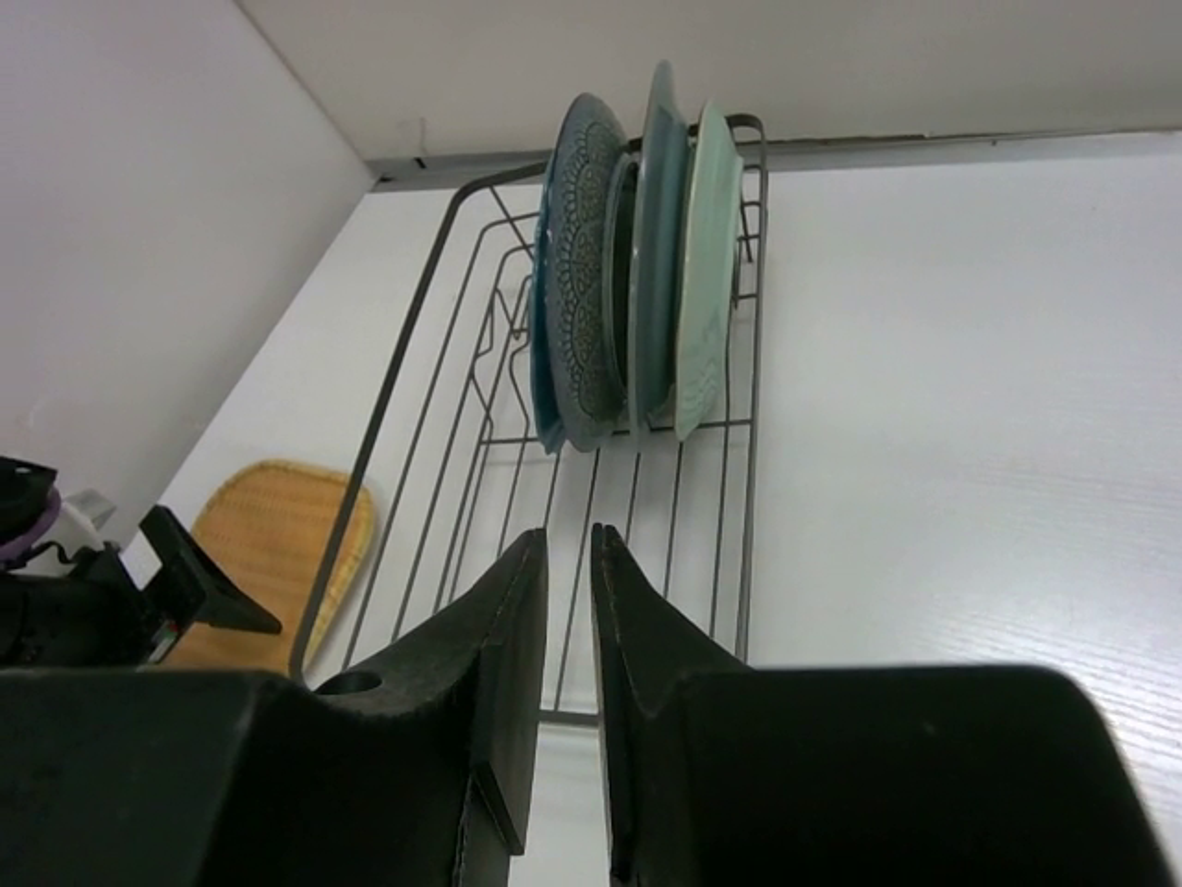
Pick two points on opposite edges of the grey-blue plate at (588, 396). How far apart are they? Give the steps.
True size ≈ 19.3 cm
Edge pixels: (582, 449), (585, 95)
Size in the image = √((585 − 582)² + (449 − 95)²) = 354 px
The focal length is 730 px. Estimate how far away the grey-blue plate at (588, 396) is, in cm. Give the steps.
Distance = focal length × true size ÷ size in the image = 730 × 19.3 ÷ 354 = 39.8 cm
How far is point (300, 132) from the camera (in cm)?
82.7
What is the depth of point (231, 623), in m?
0.489
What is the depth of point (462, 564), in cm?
52.5
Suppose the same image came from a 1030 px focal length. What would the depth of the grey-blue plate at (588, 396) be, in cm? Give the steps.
Distance = focal length × true size ÷ size in the image = 1030 × 19.3 ÷ 354 = 56.2 cm
